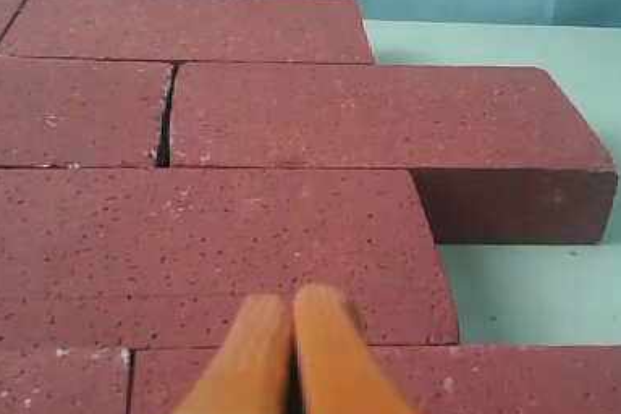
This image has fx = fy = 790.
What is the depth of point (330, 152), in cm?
41.2
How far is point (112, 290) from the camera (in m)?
0.32
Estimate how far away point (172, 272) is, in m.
0.33
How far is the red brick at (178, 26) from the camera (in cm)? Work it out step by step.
Real size ~ 23.1 cm
Endpoints: (17, 22), (365, 31)
Apparent size = sqrt((365 - 17)**2 + (31 - 22)**2) = 348 px
Distance = focal length * real size / apparent size = 790 * 23.1 / 348 = 52.4 cm
